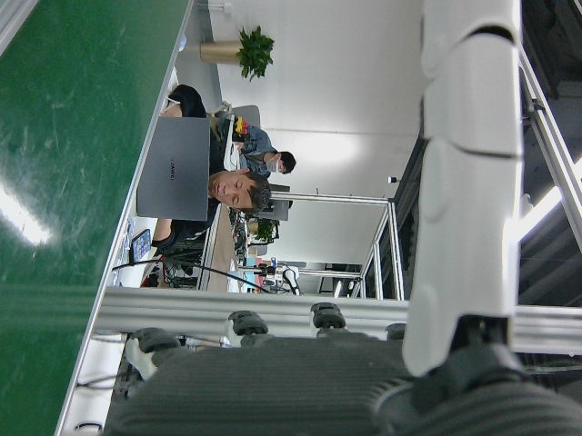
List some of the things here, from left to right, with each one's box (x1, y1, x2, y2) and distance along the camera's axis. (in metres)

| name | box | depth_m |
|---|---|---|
| black smartphone | [129, 229, 151, 263] | 1.350 |
| gray laptop | [136, 117, 209, 221] | 1.294 |

